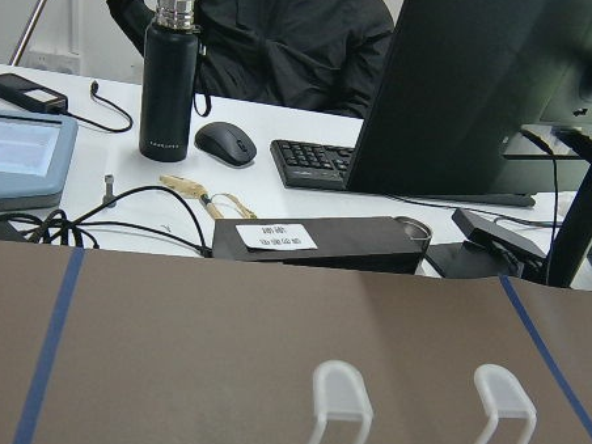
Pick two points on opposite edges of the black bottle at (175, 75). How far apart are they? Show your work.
True size ~ 7.0 cm
Edge pixels: (142, 74), (195, 77)
Apparent size = sqrt((195 - 142)**2 + (77 - 74)**2) = 53 px
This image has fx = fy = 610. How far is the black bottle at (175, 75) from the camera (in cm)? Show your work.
Distance from the camera = focal length * true size / apparent size = 610 * 7.0 / 53 = 80.6 cm
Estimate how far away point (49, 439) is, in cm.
35.3
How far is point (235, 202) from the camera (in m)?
0.83
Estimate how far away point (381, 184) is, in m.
0.64
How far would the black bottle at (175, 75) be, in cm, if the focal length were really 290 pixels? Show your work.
Distance from the camera = focal length * true size / apparent size = 290 * 7.0 / 53 = 38.3 cm
